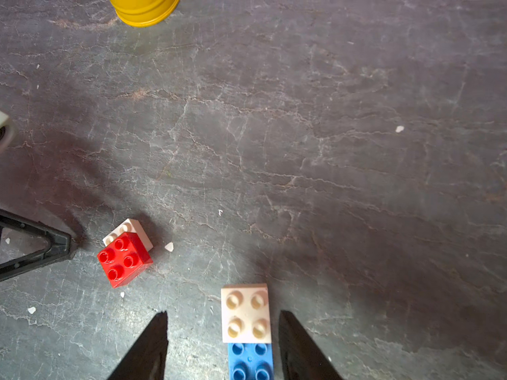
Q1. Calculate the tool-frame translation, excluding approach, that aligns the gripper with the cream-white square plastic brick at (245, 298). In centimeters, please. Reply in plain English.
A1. To center the cream-white square plastic brick at (245, 298) on the tool axis, the gripper moves 1.6 cm to the right and 3.5 cm down.

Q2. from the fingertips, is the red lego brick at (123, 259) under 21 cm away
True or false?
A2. true

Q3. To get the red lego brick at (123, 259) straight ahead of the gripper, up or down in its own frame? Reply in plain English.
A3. For pointing at the red lego brick at (123, 259), the required vertical shift in the tool frame is down.

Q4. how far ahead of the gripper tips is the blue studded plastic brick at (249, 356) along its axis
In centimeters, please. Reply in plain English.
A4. In the gripper's forward direction, the gap from the tips to the blue studded plastic brick at (249, 356) measures 3.5 cm.

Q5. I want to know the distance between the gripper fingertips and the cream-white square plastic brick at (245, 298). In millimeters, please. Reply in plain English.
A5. The separation between the fingertips and the cream-white square plastic brick at (245, 298) measures 59 mm.

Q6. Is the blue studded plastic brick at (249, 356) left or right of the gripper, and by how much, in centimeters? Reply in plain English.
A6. The arm's lateral step to align the jaws with the blue studded plastic brick at (249, 356) is 2.0 cm to the right.

